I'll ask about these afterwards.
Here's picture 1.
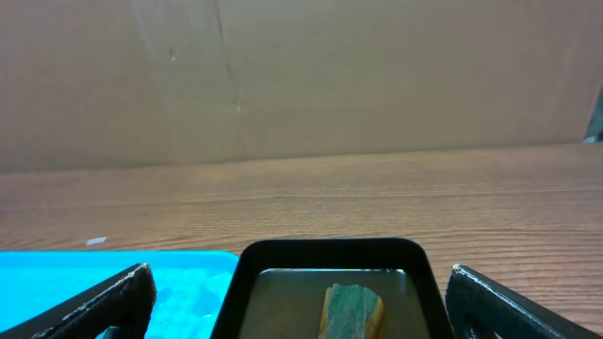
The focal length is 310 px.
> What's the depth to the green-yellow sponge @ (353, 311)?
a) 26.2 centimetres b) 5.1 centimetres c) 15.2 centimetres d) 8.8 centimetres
a
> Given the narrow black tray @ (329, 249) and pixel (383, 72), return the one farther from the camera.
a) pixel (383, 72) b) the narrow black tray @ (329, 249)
a
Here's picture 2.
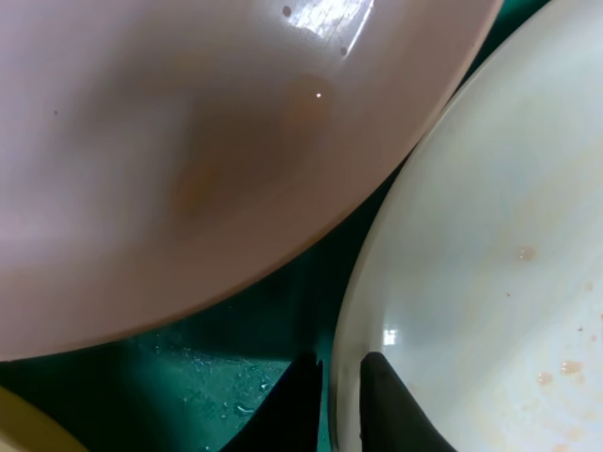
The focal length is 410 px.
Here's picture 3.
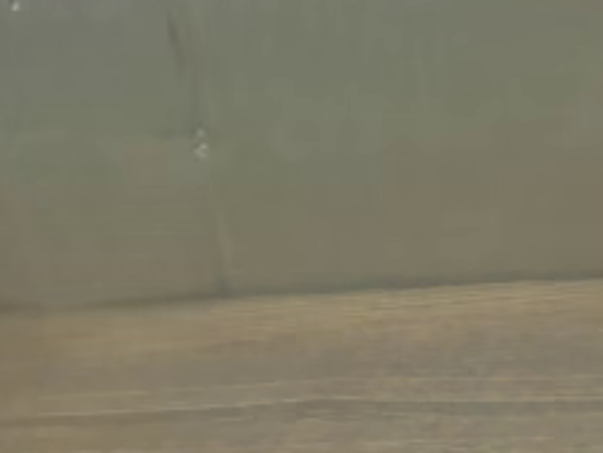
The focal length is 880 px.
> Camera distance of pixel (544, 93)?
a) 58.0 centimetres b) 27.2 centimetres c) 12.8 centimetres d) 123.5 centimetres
a
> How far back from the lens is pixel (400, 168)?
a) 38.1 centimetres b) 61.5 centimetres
b
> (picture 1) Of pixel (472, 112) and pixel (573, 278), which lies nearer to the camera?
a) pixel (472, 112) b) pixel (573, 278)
b
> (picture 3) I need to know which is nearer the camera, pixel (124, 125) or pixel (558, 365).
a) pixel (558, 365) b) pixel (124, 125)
a
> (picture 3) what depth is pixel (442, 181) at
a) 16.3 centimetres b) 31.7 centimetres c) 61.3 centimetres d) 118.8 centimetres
c
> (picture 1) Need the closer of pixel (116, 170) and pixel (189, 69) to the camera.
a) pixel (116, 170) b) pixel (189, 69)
b
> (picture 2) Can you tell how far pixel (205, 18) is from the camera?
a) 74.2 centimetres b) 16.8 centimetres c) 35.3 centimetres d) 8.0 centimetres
d
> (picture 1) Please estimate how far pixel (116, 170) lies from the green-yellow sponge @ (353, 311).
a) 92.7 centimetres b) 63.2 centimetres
b
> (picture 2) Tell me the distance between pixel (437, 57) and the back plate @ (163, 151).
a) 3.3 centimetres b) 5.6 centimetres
b
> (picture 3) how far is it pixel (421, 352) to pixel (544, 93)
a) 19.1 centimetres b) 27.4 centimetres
a
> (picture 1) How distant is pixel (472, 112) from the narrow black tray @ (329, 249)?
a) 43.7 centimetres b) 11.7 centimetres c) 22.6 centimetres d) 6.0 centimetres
a
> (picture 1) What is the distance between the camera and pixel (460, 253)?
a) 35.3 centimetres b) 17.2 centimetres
a
